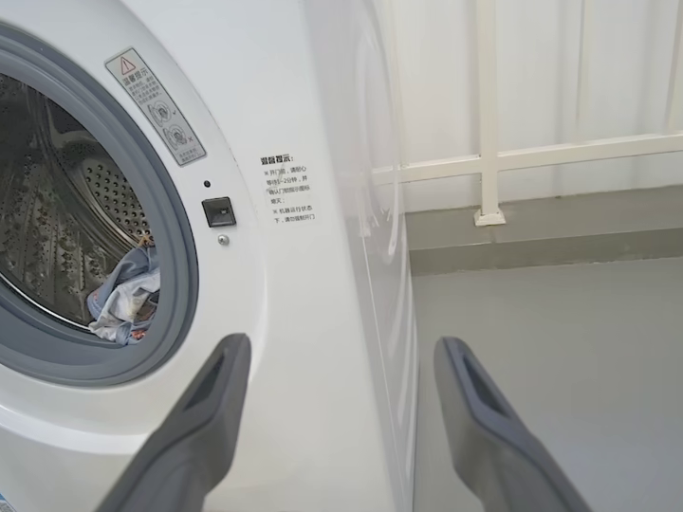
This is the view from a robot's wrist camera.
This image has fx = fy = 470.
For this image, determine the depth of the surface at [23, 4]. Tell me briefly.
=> Close to 290 millimetres.
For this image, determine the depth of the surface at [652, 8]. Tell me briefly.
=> Close to 899 millimetres.
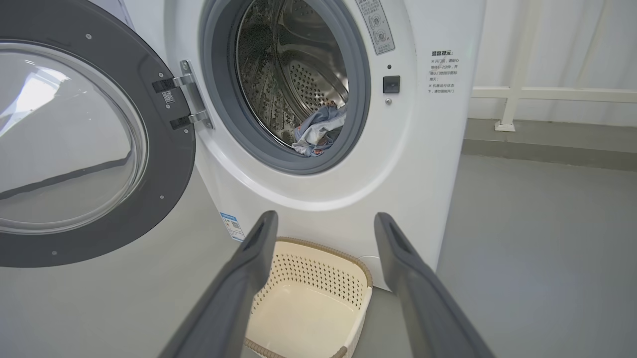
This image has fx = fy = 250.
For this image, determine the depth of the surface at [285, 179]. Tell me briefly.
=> Close to 513 millimetres.
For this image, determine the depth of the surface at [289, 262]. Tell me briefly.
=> Close to 576 millimetres.
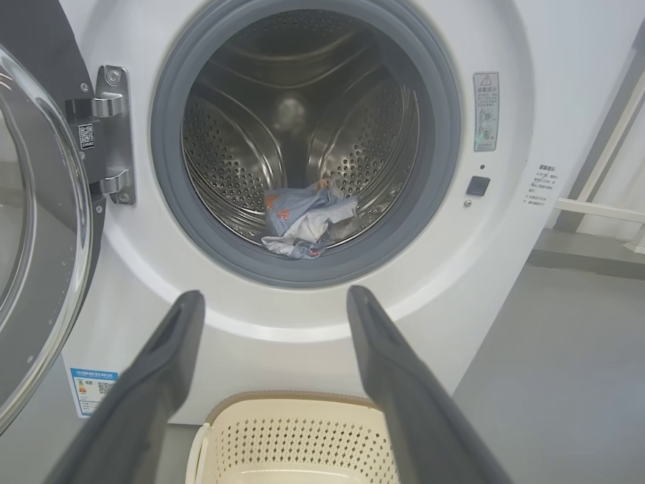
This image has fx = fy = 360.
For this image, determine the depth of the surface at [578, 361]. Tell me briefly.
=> Close to 907 millimetres.
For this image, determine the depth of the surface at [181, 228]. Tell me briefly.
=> Close to 398 millimetres.
